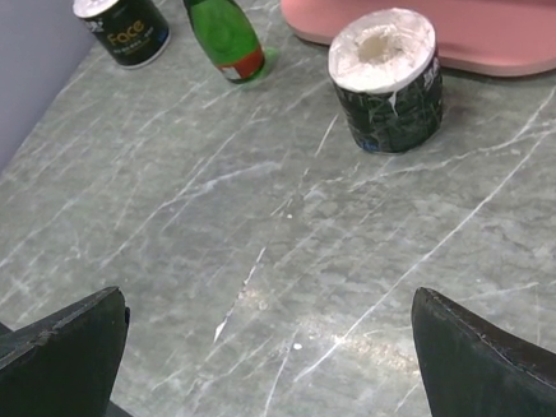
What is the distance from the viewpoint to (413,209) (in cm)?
48.7

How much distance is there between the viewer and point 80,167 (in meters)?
0.72

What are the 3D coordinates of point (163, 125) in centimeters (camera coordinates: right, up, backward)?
(-15.6, 11.2, -69.3)

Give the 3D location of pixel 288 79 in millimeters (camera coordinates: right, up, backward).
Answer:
(14, 162, -644)

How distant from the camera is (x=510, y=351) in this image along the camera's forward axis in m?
0.09

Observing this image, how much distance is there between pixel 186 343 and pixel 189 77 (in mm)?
391

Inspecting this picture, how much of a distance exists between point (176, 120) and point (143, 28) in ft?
0.54

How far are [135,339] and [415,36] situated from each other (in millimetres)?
414

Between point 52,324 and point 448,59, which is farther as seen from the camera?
point 448,59

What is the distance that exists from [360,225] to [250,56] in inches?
10.88

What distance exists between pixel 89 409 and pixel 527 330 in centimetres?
37.2

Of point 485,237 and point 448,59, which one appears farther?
point 448,59

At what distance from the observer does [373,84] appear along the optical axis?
448mm

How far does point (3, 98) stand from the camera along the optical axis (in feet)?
2.64

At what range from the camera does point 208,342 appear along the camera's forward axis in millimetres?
502

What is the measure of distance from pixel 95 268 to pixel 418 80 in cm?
42.9

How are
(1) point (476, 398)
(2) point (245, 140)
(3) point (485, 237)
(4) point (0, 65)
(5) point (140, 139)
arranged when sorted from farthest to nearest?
1. (4) point (0, 65)
2. (5) point (140, 139)
3. (2) point (245, 140)
4. (3) point (485, 237)
5. (1) point (476, 398)

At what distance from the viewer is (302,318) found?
0.47 m

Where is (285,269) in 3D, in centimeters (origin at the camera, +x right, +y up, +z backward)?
(0.7, -6.3, -50.9)

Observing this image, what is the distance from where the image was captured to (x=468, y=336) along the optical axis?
0.333 ft

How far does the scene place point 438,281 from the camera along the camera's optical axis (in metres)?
0.44

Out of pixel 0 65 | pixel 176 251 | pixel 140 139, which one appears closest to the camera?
pixel 176 251

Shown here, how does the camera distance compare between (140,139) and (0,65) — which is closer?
(140,139)
